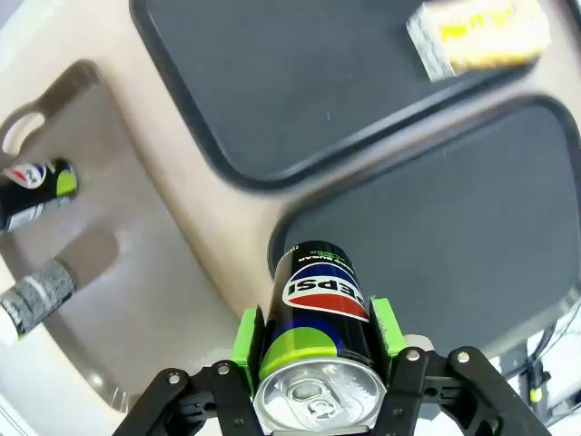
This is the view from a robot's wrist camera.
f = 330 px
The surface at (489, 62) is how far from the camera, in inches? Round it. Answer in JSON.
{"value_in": 7}

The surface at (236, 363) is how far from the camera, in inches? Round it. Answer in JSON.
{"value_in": 4}

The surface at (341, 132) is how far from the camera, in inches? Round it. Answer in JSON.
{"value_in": 10}

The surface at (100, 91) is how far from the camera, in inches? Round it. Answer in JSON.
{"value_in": 11}

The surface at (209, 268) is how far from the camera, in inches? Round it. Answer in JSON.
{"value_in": 13}

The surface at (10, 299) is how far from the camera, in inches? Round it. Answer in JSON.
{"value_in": 9}

